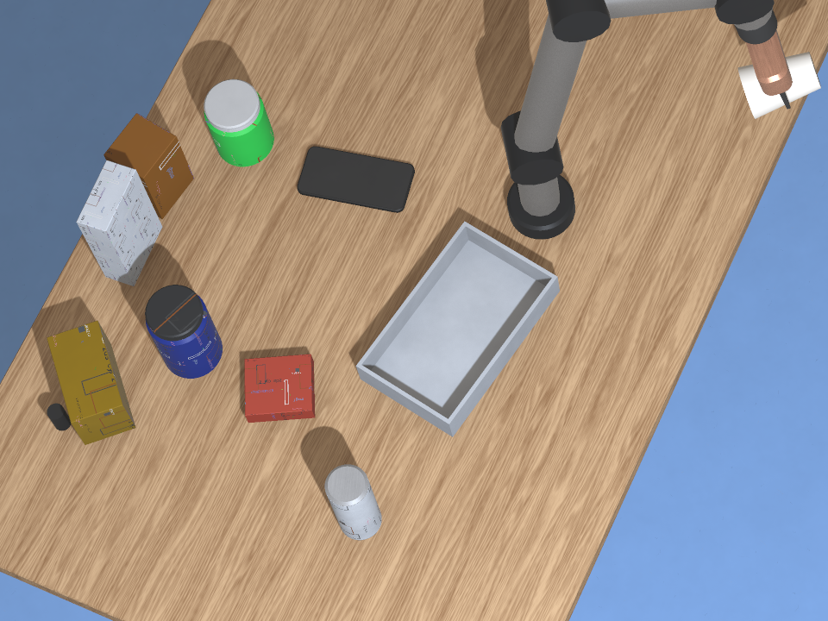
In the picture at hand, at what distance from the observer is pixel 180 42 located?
4.609 metres

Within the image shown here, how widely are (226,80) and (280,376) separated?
1.298 ft

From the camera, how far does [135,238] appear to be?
3408mm

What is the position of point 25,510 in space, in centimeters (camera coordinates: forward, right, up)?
(334.9, -48.9, -25.1)

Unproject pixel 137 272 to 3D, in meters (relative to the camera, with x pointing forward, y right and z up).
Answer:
(3.453, -0.358, 0.049)

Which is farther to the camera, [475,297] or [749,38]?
[475,297]

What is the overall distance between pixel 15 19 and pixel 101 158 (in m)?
0.327

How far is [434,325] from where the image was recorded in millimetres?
3383

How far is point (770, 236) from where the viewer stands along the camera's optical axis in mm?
4335

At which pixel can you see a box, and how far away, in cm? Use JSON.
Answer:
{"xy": [120, 222], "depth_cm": 334.1}

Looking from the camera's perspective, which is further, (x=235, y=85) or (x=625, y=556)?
(x=625, y=556)

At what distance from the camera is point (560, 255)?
3406mm

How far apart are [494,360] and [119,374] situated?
48.4cm

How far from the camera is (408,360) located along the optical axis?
3.368 meters

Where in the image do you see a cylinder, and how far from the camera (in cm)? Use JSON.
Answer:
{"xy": [59, 417], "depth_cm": 335.1}

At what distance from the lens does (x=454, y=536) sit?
3270 millimetres

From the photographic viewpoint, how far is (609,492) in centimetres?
327.0

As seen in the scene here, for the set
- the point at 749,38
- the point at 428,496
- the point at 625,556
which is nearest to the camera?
the point at 749,38

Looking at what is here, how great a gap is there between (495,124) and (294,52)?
297 mm
